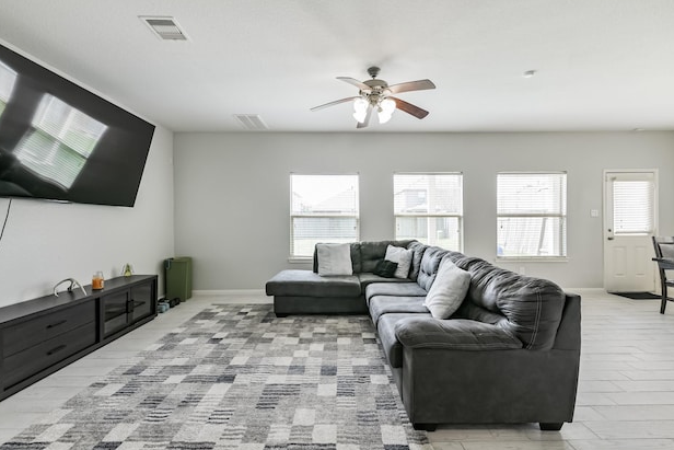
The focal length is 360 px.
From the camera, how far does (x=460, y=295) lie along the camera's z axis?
2.71 meters

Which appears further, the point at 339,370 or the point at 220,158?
the point at 220,158

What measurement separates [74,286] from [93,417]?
1.83m

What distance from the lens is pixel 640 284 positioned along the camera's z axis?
586 centimetres

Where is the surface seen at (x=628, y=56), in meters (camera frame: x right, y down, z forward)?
(2.58, -1.49, 3.14)

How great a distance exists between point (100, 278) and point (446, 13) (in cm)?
395

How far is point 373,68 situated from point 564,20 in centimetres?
150

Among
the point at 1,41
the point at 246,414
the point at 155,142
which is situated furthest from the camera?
the point at 155,142

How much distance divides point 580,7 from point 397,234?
3.95m

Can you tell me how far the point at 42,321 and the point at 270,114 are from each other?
3.35 meters

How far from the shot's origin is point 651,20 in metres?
2.55

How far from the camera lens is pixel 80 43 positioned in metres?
2.89

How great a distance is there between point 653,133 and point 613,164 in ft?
2.74

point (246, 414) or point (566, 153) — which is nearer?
point (246, 414)

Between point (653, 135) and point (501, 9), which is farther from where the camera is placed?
point (653, 135)

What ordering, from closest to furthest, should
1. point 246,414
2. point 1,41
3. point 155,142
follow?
point 246,414
point 1,41
point 155,142

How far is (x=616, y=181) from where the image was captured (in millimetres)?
5881

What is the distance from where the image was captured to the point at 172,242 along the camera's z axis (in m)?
5.78

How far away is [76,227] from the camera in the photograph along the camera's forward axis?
3708 mm

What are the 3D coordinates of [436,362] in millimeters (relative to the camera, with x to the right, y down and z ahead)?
(556, 774, 1999)

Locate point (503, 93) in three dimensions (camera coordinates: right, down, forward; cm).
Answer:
(191, -150, 407)

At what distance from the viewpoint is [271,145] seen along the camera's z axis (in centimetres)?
585

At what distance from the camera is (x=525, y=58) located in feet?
10.4
